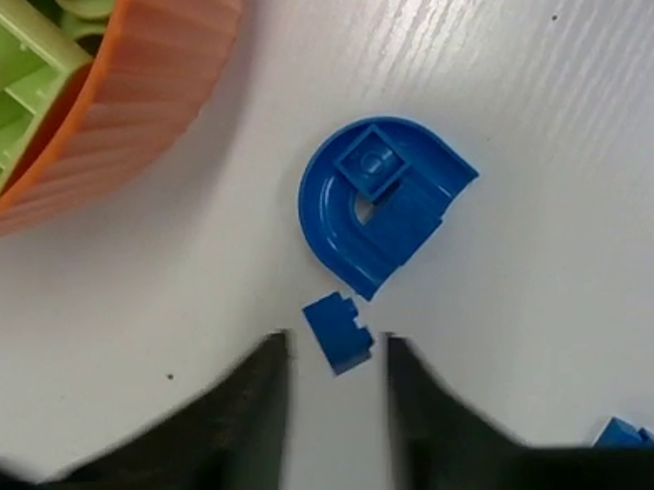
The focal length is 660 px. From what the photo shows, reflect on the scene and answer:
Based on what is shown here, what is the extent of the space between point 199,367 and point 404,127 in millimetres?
103

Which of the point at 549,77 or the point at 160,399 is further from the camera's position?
the point at 160,399

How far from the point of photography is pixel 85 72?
10.8 cm

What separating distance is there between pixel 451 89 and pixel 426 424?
4.83 inches

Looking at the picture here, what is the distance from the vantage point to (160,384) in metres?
0.220

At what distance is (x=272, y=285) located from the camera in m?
0.208

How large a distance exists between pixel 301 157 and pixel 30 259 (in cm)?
9.5

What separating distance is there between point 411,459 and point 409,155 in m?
0.119

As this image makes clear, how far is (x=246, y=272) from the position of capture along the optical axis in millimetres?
208

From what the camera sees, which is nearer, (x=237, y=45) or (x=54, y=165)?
(x=54, y=165)

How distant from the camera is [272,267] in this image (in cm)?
20.7

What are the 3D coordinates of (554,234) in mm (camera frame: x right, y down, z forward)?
(68, -3, 193)

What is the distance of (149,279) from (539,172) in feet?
0.413

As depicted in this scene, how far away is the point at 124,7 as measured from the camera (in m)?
0.102

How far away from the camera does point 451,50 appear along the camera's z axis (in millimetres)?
186

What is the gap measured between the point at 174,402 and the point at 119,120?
4.96 inches

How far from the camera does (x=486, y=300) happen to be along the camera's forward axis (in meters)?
0.200

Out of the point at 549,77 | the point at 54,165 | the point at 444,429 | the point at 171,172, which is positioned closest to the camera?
the point at 444,429

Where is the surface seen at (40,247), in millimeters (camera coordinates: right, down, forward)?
(-92, 1, 216)

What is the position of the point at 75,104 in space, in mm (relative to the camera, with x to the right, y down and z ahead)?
(-40, -22, 106)

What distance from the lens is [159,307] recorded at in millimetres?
215

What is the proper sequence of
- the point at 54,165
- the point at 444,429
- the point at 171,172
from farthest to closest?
the point at 171,172, the point at 54,165, the point at 444,429

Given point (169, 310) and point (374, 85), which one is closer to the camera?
point (374, 85)
